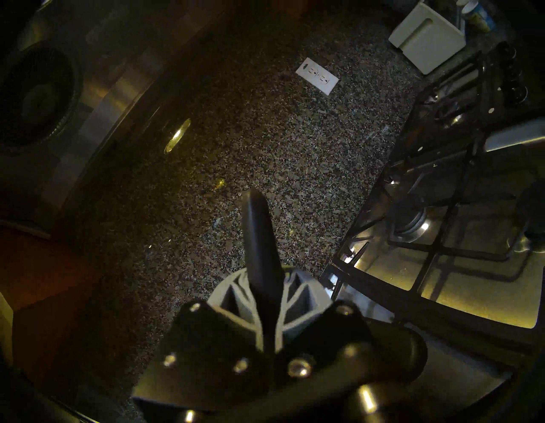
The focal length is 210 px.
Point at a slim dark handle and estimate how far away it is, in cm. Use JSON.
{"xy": [265, 272], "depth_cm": 10.1}
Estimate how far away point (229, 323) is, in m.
0.072
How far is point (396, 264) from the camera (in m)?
0.302
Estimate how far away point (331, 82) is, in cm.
55.8
